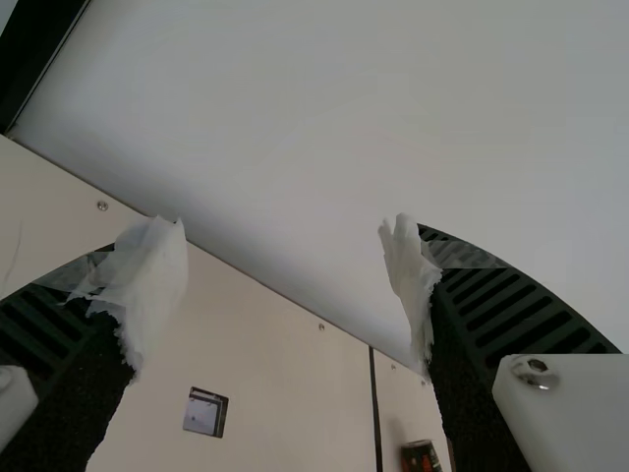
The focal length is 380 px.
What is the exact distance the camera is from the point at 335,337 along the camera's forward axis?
0.77m

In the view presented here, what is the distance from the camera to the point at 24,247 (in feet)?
1.38

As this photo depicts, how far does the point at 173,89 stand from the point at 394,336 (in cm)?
66.8

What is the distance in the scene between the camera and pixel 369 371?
810mm

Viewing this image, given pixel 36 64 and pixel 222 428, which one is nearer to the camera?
pixel 36 64

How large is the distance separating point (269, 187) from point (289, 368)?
0.31m

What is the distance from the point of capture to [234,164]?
53.1 centimetres

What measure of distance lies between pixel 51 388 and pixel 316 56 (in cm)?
41.7

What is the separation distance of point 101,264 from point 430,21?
0.41 m

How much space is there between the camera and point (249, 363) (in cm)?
58.9

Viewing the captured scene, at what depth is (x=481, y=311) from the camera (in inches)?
3.40

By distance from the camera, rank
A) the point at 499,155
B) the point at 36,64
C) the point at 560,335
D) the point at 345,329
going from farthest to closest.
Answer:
the point at 345,329, the point at 499,155, the point at 36,64, the point at 560,335

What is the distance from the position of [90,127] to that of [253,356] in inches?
15.66

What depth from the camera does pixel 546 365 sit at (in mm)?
68

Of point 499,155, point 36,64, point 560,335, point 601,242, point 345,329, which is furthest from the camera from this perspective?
point 345,329

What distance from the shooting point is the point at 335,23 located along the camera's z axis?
15.56 inches

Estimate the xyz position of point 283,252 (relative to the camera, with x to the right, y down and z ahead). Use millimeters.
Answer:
(-53, 39, 661)

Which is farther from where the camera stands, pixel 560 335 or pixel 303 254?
pixel 303 254

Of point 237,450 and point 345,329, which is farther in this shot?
point 345,329

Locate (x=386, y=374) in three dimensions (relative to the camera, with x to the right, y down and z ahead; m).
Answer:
(0.161, 0.322, 0.854)

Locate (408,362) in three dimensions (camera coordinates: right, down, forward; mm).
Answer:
(231, 327, 942)

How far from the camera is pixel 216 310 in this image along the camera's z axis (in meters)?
0.58

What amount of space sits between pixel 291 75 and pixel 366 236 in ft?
0.95
